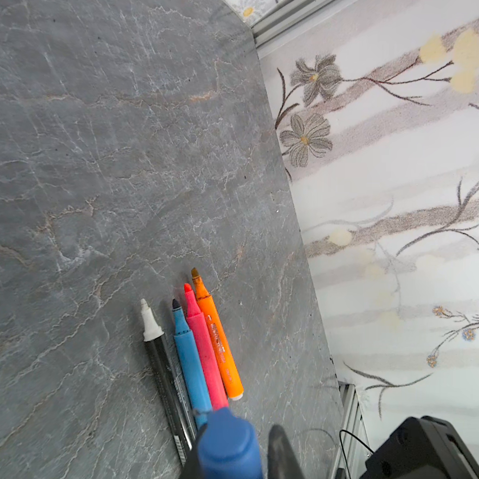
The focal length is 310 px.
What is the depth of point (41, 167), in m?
0.179
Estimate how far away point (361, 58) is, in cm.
56.5
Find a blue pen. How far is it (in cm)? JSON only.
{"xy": [188, 356], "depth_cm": 23.5}
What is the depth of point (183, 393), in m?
0.225
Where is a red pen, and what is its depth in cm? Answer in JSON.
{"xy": [198, 325], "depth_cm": 25.2}
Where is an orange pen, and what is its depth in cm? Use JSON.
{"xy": [231, 381], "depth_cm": 27.7}
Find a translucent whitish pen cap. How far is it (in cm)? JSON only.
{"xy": [151, 329], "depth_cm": 21.3}
